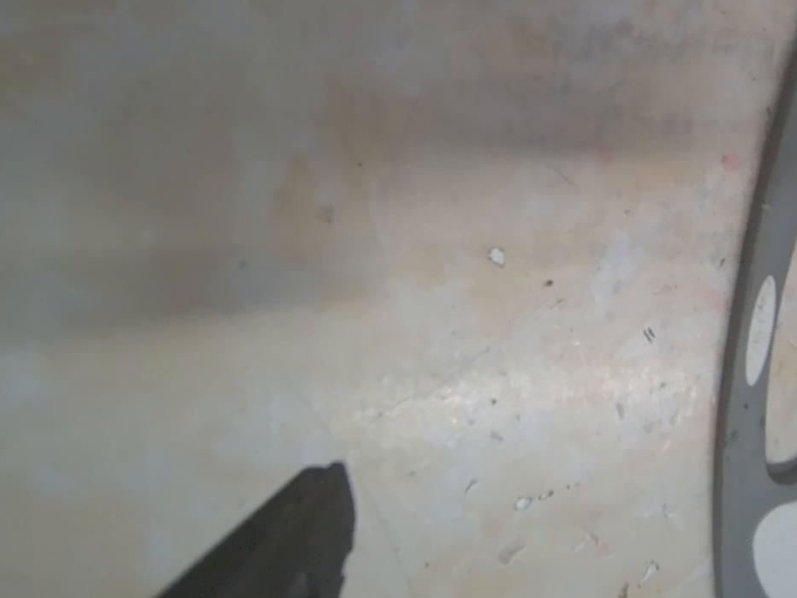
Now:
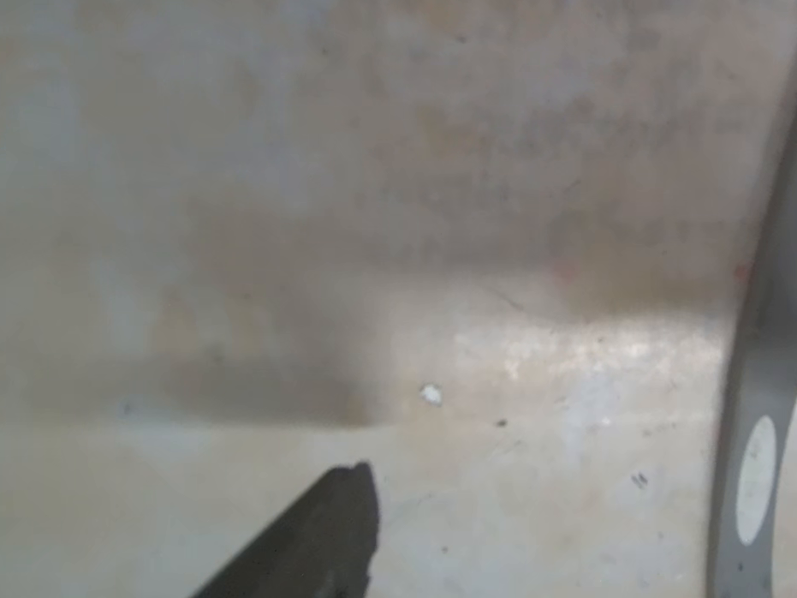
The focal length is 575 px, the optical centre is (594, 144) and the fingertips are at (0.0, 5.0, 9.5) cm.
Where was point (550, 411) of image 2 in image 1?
[586, 272]
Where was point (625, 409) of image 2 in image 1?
[641, 271]
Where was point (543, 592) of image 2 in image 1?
[569, 441]
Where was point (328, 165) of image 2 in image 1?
[438, 58]
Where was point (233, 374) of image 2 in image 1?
[338, 236]
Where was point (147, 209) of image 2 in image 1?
[289, 86]
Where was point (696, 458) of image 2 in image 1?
[691, 315]
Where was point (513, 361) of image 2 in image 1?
[562, 227]
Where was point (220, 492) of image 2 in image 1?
[311, 347]
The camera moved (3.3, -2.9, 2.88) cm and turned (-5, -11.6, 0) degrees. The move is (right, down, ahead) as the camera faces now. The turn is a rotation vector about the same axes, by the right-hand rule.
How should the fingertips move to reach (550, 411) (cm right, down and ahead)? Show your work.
In image 1: (586, 272)
Lens distortion: small
With the camera's turn undone = (586, 272) rotated by (5, 11.6, 0) degrees = (703, 222)
Shift in y = 222 - 411 = -189 px
Pixels from centre = 222 - 144 = 78 px
Depth = (focal length * move down - pixels from centre * move ahead) / shift = (575 * (-2.9) - 78 * 2.88) / (-189) = (-1667.5 - 224.64) / (-189) = -1892.14 / (-189) = 10.0 cm
Right of the camera ≈ -0.8 cm
Down from the camera ≈ 4.4 cm
From the fingertips = (right, down, depth) - fingertips = (-0.8, 4.4, 10.0) - (0.0, 5.0, 9.5) = (-0.8, -0.6, 0.5) cm
Would closing now pinch that exact spot? maybe
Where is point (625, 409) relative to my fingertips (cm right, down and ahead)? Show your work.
In image 1: (641, 271)
Lens distortion: small
With the camera's turn undone = (641, 271) rotated by (5, 11.6, 0) degrees = (760, 223)
Shift in y = 223 - 409 = -186 px
Pixels from centre = 223 - 144 = 79 px
Depth = (focal length * move down - pixels from centre * move ahead) / shift = (575 * (-2.9) - 79 * 2.88) / (-186) = (-1667.5 - 227.52) / (-186) = -1895.02 / (-186) = 10.2 cm
Right of the camera ≈ 0.5 cm
Down from the camera ≈ 4.4 cm
From the fingertips = (right, down, depth) - fingertips = (0.5, 4.4, 10.2) - (0.0, 5.0, 9.5) = (0.5, -0.6, 0.7) cm
Would closing now pinch that exact spot? maybe
